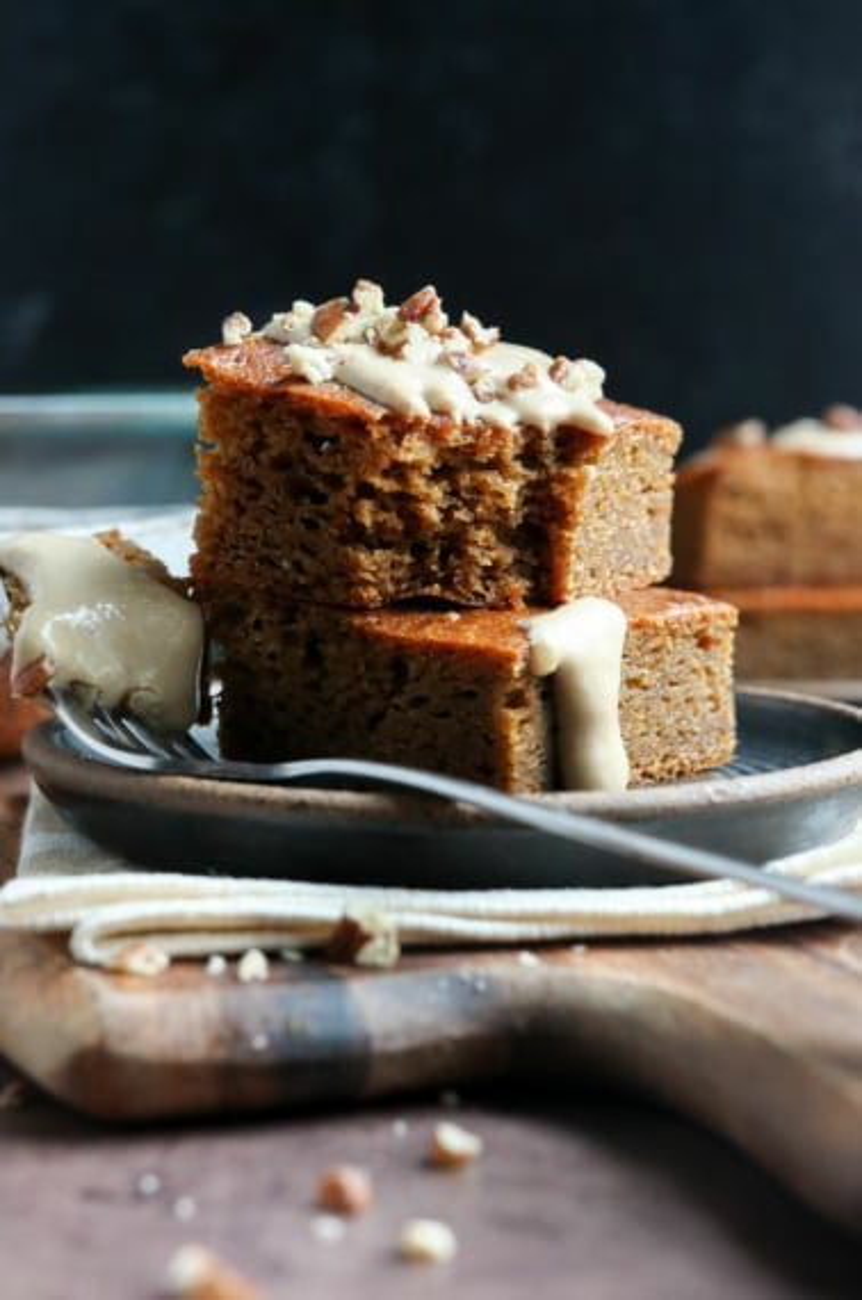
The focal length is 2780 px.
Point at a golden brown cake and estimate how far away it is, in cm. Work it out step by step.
Location: (470, 685)
Opposite edges: (224, 680), (730, 694)
Span in the image = √((730 − 224)² + (694 − 680)²) = 506 px
True span ≈ 7.5 cm
Depth = focal length × true span / span in the image = 2780 × 7.5 / 506 = 41.2 cm
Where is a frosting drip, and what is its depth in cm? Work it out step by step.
Location: (584, 687)
Opposite edges: (573, 600), (598, 787)
Span in the image = √((598 − 573)² + (787 − 600)²) = 189 px
True span ≈ 2.7 cm
Depth = focal length × true span / span in the image = 2780 × 2.7 / 189 = 39.7 cm
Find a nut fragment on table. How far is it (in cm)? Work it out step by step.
Location: (206, 1278)
Opposite edges: (169, 1266), (261, 1294)
Span in the image = √((261 − 169)² + (1294 − 1266)²) = 96 px
True span ≈ 1.1 cm
Depth = focal length × true span / span in the image = 2780 × 1.1 / 96 = 31.9 cm
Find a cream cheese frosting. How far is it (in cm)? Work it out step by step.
Location: (434, 363)
Opposite edges: (229, 318), (607, 413)
Span in the image = √((607 − 229)² + (413 − 318)²) = 390 px
True span ≈ 5.8 cm
Depth = focal length × true span / span in the image = 2780 × 5.8 / 390 = 41.3 cm
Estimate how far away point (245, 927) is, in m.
0.368
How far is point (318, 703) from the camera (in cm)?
41.5
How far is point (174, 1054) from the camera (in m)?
0.342
